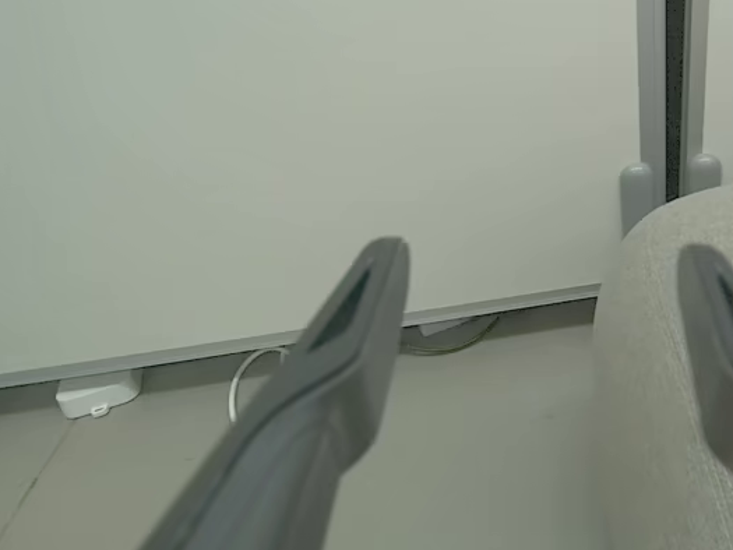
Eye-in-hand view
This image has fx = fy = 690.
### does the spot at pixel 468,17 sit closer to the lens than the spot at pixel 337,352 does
No

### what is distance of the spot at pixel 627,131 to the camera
27.3 inches or so.

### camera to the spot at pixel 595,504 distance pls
Its depth is about 25.8 inches.

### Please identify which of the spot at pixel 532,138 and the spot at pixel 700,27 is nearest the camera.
The spot at pixel 700,27 is closer to the camera.

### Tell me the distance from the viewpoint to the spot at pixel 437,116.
It's 27.9 inches away.

